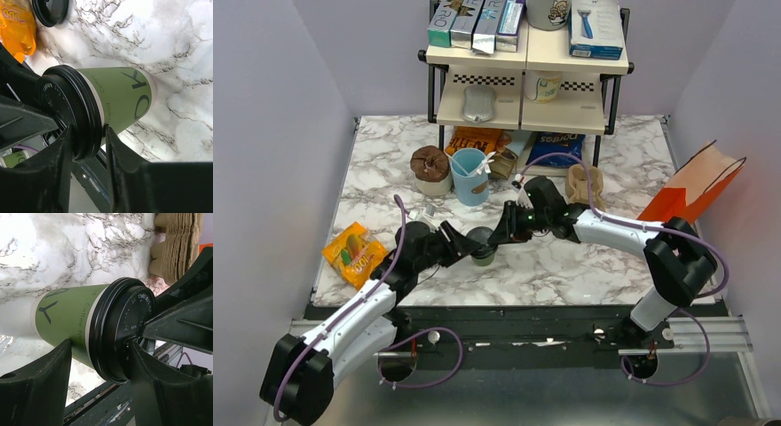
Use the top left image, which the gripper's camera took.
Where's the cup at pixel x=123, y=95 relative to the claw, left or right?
right
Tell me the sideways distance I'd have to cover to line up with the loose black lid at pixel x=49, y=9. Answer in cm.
left by 8cm
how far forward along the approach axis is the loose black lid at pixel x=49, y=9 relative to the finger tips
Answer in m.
0.26m
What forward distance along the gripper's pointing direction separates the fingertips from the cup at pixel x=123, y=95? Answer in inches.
1in
